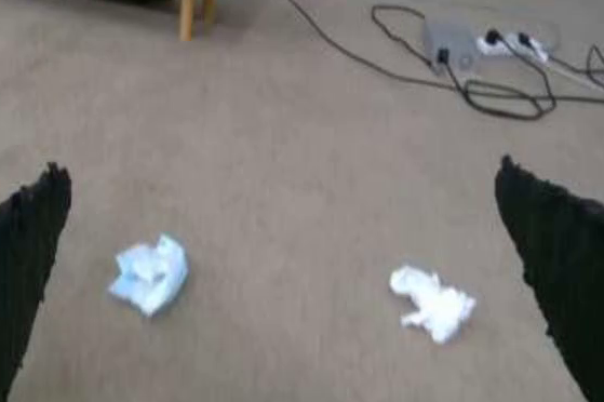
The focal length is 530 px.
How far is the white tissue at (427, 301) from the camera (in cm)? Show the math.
True span ≈ 7.5 cm
Edges: (414, 326), (439, 279)
Span in pixels = √((439 - 414)² + (326 - 279)²) = 53 px
Depth = focal length · true span / span in pixels = 530 · 7.5 / 53 = 75.0 cm
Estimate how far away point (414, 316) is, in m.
0.715
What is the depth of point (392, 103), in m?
1.274
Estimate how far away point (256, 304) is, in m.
0.717
